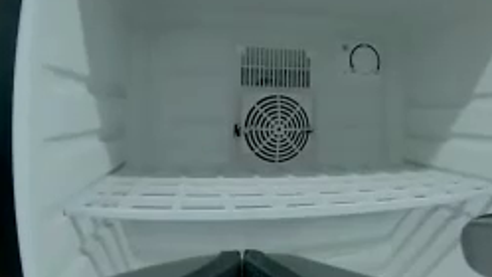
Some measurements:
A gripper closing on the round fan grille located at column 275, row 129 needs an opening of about 8.1 cm.
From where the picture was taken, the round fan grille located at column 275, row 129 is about 36.0 cm away.
